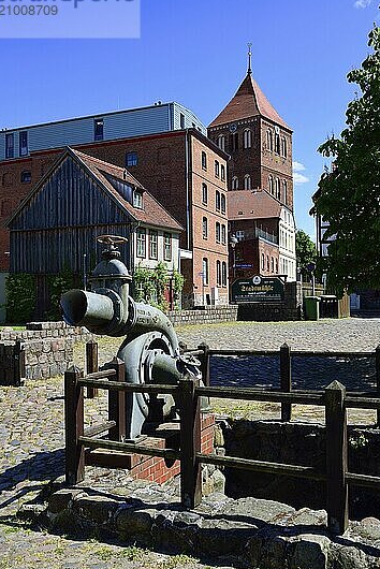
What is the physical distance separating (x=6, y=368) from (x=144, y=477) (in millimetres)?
7471

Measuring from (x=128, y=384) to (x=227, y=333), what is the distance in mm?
19757

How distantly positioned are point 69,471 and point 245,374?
27.1 feet

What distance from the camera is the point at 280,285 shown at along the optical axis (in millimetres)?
35845

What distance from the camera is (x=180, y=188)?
139 ft

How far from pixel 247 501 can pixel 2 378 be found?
8.78m

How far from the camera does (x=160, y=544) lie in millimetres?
4777

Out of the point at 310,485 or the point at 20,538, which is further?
the point at 310,485

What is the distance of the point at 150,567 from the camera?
4391 millimetres

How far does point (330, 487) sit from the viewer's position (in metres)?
4.68

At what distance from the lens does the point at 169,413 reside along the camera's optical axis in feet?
23.4

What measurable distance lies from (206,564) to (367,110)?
37.7 feet

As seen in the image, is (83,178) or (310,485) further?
(83,178)

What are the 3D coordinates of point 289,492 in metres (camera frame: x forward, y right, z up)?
(8.33, 1.32, -2.75)

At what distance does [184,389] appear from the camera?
5243mm

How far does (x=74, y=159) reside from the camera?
3635cm

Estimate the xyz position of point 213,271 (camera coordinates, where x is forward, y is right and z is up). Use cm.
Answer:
(4664, 171, 100)

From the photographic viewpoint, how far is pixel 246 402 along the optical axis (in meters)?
10.4

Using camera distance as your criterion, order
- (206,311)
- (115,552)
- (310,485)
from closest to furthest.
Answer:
(115,552)
(310,485)
(206,311)

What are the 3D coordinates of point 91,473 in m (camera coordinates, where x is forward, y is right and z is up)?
(5.90, -0.92, -1.77)

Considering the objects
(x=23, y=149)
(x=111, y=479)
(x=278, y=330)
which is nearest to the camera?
(x=111, y=479)

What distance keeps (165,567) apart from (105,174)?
34340 millimetres

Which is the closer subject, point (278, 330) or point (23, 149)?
point (278, 330)
